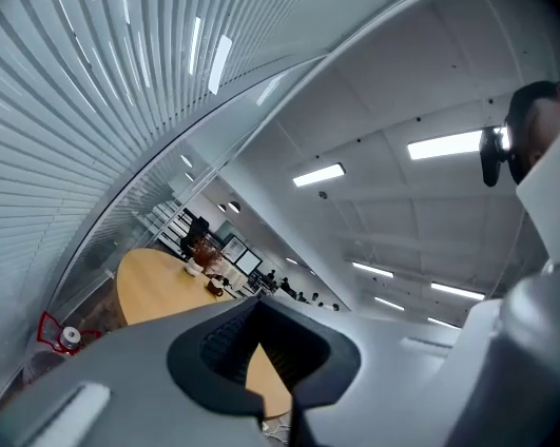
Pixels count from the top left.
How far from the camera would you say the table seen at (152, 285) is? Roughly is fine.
0.4 metres.
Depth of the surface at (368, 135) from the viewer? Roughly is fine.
2.5 metres.
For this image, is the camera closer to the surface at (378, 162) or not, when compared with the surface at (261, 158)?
Yes.
